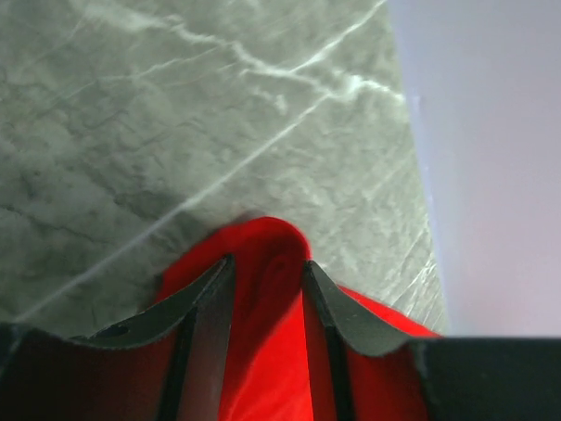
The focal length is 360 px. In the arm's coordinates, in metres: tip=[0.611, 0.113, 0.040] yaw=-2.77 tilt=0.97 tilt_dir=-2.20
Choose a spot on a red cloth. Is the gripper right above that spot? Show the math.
Red cloth: pixel (266, 406)
Going straight down, the gripper lands at: (249, 257)
Offset right in the image ≈ 0.011 m
Offset up in the image ≈ -0.102 m
Image right, in the arm's axes = (cos(yaw), sin(yaw)) = (cos(-2.77), sin(-2.77)) = (-0.932, -0.363)
Image up, in the arm's axes = (-sin(yaw), cos(yaw)) = (0.363, -0.932)
Move = offset right × image right + offset up × image up = 0.011 × (-0.932, -0.363) + (-0.102) × (0.363, -0.932) = (-0.047, 0.091) m
Goal = tip + move = (0.611, 0.113) + (-0.047, 0.091) = (0.564, 0.204) m
Distance to move = √((-0.047)² + 0.091²) = 0.102 m
Lined up (within 0.02 m)? 0.102 ≥ 0.02, so no
